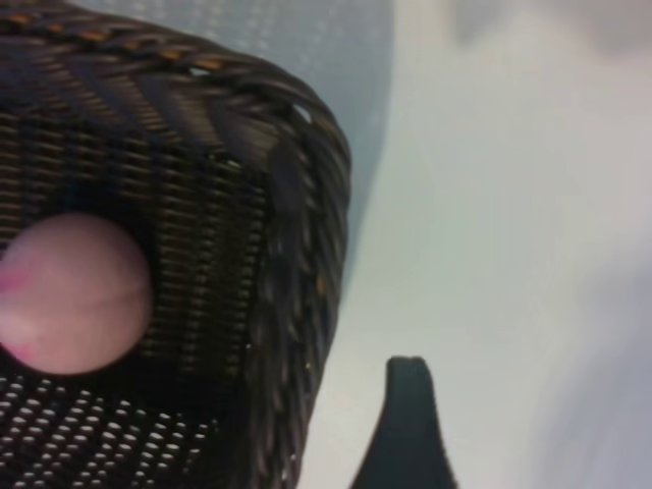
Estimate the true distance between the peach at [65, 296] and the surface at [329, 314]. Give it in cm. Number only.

9.5

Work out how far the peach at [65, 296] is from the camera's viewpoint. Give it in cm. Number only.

18.2

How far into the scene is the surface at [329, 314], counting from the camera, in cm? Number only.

15.6

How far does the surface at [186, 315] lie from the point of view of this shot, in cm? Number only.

21.4

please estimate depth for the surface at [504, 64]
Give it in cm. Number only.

19.1

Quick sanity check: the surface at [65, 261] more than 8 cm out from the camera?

Yes

